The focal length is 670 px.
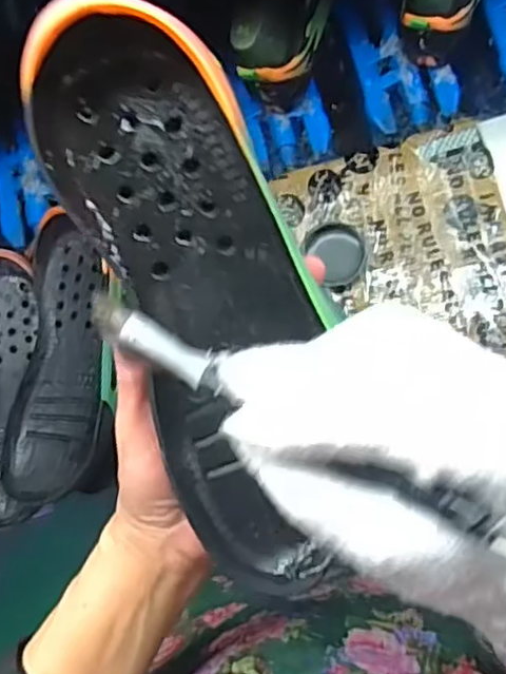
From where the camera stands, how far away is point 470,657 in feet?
1.28

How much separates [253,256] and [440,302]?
1.216ft

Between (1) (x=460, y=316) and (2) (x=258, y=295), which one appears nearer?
(2) (x=258, y=295)

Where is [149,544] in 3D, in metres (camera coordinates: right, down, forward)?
(-0.051, 0.102, 0.332)

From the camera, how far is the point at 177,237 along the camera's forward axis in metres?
0.28

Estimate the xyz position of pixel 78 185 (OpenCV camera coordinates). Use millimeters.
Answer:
(-70, -61, 273)

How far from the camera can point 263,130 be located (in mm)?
706

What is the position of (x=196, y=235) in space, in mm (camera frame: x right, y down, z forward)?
(-24, -43, 285)

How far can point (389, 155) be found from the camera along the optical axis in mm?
640

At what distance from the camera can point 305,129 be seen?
694 millimetres

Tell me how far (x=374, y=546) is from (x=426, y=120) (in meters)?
0.56

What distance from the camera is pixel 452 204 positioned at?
0.62 metres

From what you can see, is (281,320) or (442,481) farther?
(281,320)

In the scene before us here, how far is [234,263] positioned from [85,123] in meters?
0.08

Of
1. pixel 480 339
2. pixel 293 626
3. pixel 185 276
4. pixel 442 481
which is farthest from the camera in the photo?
pixel 480 339

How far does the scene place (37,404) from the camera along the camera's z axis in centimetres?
60.5

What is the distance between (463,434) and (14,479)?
1.535 feet

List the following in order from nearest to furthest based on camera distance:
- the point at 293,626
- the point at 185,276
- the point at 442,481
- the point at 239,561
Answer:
the point at 442,481
the point at 185,276
the point at 239,561
the point at 293,626

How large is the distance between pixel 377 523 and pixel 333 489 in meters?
0.02

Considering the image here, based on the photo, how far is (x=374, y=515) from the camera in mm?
220

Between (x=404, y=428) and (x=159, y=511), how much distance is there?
15.3cm

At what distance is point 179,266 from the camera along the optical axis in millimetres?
289

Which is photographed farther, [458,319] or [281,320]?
[458,319]
